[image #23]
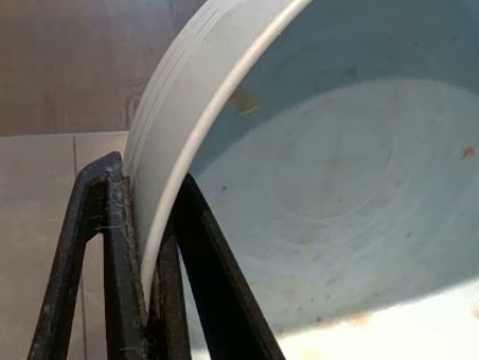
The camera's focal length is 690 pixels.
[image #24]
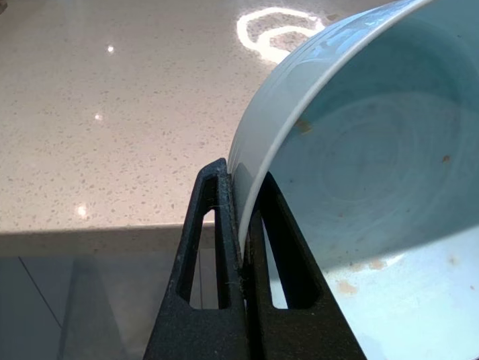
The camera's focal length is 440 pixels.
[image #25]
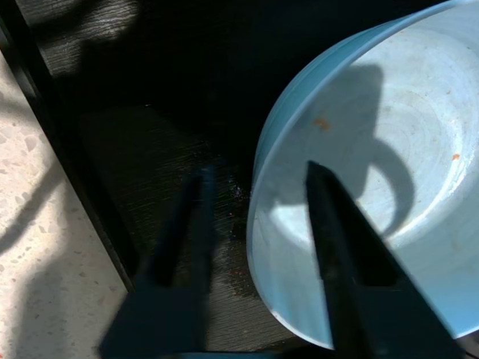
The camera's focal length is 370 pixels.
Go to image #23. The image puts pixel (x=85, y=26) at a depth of 1.30 m.
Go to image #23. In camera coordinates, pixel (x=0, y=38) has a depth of 1.25 m.
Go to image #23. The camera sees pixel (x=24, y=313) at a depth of 0.85 m.
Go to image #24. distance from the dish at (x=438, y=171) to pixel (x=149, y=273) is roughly 1.12 m
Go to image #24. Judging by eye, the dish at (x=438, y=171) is 0.22 m from the camera.
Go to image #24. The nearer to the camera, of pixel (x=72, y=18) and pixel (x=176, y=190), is pixel (x=176, y=190).
